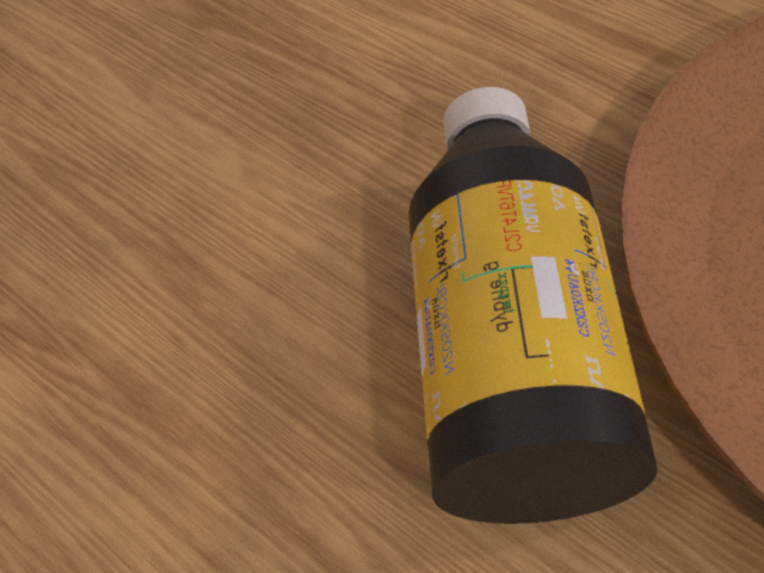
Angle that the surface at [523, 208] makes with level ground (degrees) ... 6
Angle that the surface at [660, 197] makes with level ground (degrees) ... 25
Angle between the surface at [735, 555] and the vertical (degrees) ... 90
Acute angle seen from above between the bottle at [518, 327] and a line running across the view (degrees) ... 87
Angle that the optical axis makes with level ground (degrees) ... 56
